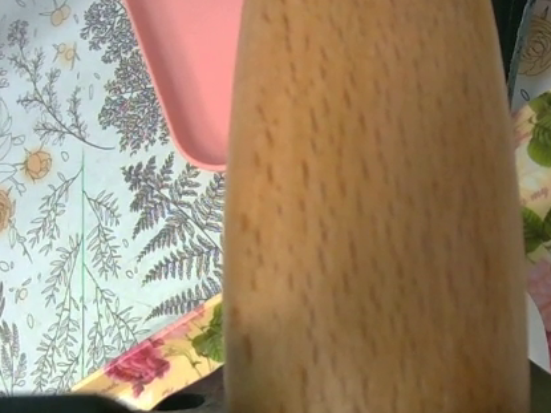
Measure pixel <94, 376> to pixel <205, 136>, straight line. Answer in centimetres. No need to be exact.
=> 13
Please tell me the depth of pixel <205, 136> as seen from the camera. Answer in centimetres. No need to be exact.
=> 30
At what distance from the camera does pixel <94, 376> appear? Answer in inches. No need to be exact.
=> 11
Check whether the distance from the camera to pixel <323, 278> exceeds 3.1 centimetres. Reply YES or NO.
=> YES
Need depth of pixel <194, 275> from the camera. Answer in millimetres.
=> 287
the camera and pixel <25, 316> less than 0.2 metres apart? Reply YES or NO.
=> NO
